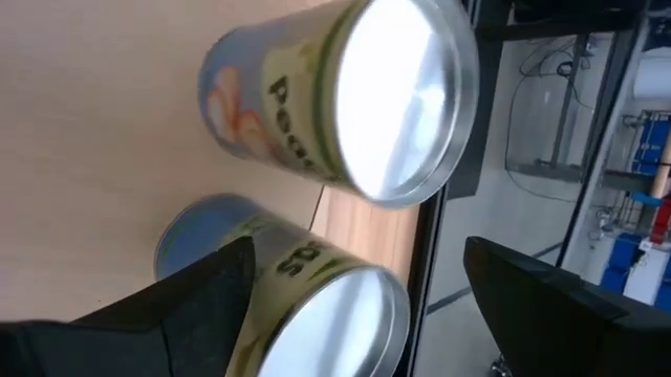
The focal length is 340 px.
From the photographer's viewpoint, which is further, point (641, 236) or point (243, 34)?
point (641, 236)

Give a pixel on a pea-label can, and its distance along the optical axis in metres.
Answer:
[304,293], 0.103 metres

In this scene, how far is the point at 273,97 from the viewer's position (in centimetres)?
11.7

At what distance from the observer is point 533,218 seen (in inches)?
117.43

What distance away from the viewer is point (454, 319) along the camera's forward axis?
2.440 meters

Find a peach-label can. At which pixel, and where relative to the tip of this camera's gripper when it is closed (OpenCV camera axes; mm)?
[346, 100], offset (-7, -43, -15)

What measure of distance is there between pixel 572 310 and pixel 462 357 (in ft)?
10.129

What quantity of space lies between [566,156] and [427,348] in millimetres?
1660

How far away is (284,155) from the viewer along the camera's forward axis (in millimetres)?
127

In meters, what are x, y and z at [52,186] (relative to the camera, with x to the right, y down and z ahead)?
(-0.112, -0.001, 0.134)

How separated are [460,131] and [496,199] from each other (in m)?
2.551

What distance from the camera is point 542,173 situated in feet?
7.894

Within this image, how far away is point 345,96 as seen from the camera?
9.3cm

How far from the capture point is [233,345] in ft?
0.286

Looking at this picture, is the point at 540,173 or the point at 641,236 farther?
the point at 641,236

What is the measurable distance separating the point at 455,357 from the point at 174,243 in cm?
292.4

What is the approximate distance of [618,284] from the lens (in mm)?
3815

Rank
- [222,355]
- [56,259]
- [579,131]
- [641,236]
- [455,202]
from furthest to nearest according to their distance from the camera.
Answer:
[641,236]
[579,131]
[455,202]
[56,259]
[222,355]

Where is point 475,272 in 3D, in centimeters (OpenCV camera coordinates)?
(4.2, 2.4, 10.0)
